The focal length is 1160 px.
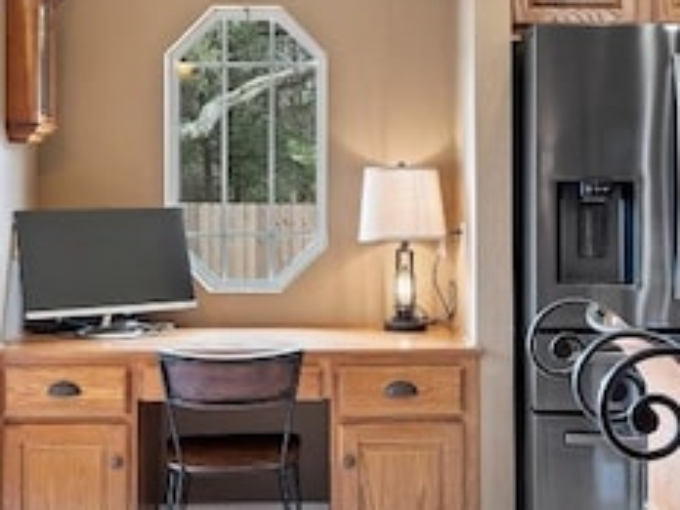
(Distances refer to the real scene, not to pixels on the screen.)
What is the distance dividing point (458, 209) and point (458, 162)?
17 cm

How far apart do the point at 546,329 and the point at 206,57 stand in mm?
1716

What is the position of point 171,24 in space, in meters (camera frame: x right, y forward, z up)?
(-0.65, 4.44, 0.89)

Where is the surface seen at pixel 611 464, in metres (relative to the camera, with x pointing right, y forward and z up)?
(0.84, 3.71, -0.65)

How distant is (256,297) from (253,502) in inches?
30.5

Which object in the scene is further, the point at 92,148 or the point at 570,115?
the point at 92,148

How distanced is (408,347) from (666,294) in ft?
2.75

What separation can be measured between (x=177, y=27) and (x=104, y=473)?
5.58 ft

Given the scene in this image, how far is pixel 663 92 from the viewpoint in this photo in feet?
11.8

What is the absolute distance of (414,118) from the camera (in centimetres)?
446

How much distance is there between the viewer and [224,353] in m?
3.71

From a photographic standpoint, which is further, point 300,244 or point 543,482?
point 300,244

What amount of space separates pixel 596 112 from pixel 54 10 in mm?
1977

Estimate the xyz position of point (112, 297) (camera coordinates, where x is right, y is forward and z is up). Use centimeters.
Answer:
(-80, 413, -15)

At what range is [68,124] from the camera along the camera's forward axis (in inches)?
175

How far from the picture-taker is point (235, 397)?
11.8 feet

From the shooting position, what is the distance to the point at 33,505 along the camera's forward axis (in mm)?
3838

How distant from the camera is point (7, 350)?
3.81m

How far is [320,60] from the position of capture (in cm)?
445

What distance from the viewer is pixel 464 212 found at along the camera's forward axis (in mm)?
4070

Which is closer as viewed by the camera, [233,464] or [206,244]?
[233,464]
